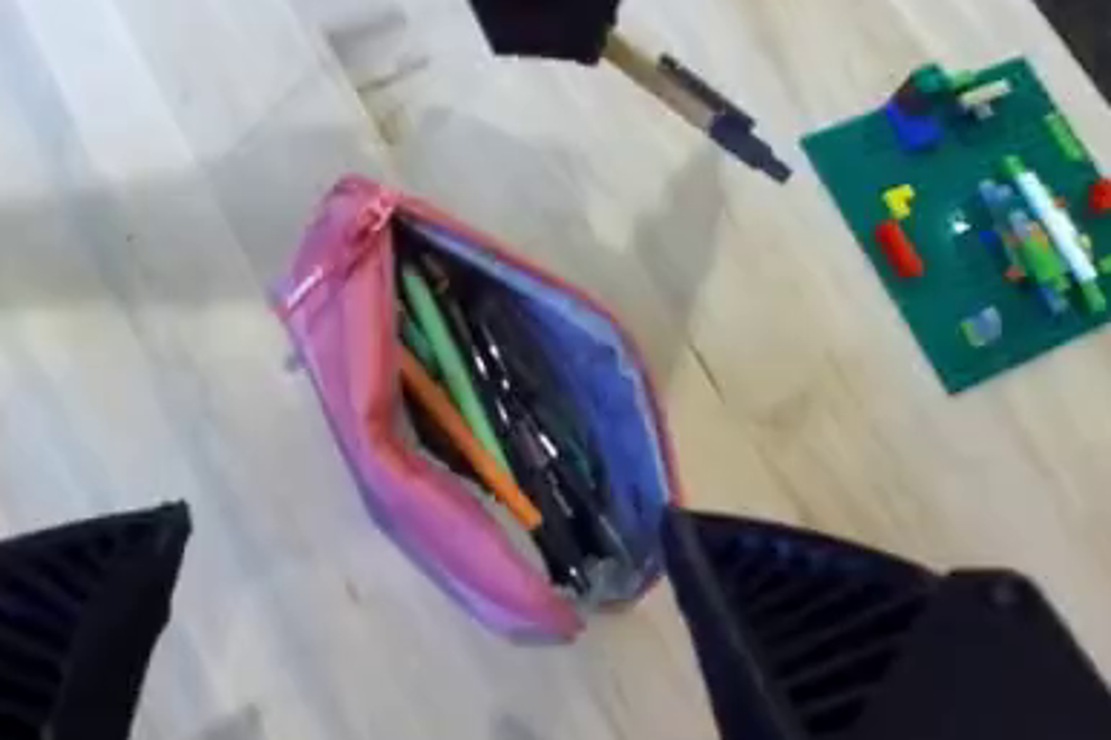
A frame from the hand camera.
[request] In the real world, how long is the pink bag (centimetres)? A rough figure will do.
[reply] 22 cm
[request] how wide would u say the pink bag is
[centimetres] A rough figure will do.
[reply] 12 cm
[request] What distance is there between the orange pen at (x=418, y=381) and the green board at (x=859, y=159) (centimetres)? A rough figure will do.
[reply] 30 cm
